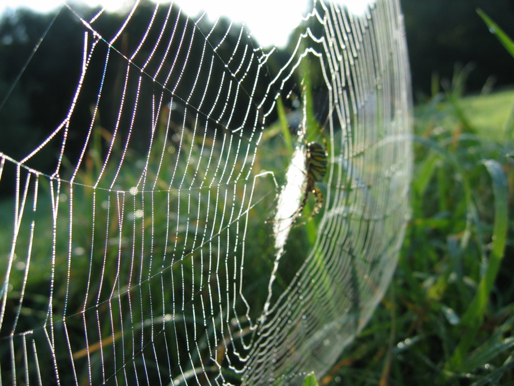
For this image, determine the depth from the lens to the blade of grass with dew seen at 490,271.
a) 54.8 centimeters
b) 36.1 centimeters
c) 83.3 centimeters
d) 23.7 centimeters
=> b) 36.1 centimeters
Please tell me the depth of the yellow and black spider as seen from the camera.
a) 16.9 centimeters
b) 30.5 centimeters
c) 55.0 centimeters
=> b) 30.5 centimeters
